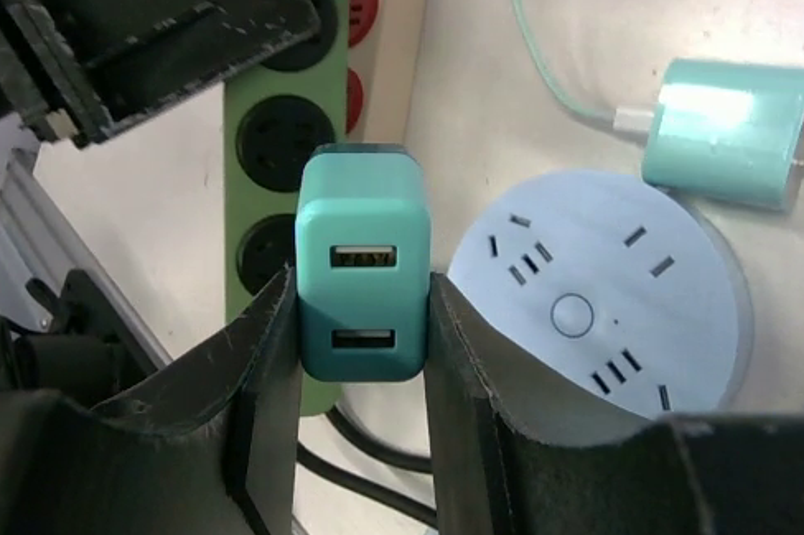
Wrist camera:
Q1. From the teal adapter at (363, 221), in which camera directions and by how much does the green plastic power strip at (252, 204) lie? Left/right, up/down, forward/back please. (Unit: inches) A rough figure will do. Use signs: + is left and down and forward. Format: JSON
A1. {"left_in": 2, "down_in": 0, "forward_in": 5}

Q2. Would a 2 inches gap between the fingers be wide enough for the teal adapter? Format: JSON
A2. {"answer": true}

